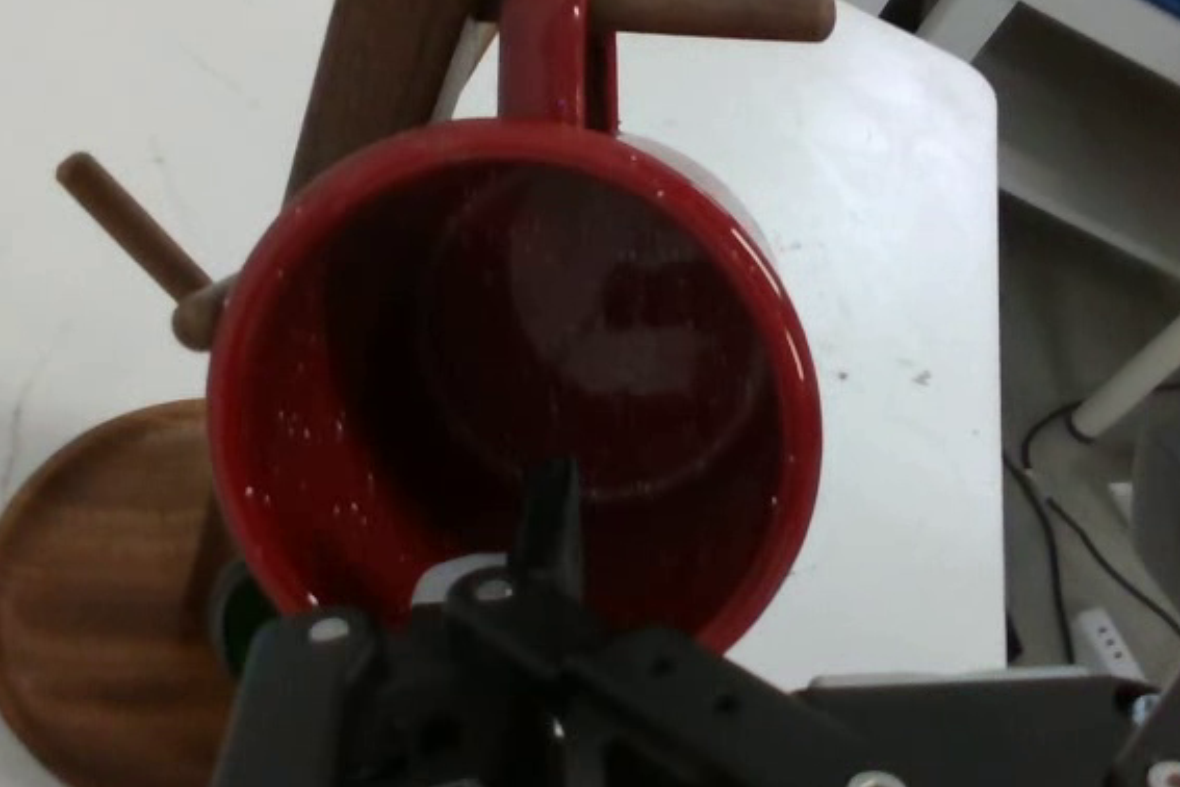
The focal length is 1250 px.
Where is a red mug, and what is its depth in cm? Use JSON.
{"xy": [500, 296], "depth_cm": 24.6}
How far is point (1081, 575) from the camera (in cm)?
143.2
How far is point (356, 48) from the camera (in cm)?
22.7
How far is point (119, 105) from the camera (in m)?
0.53
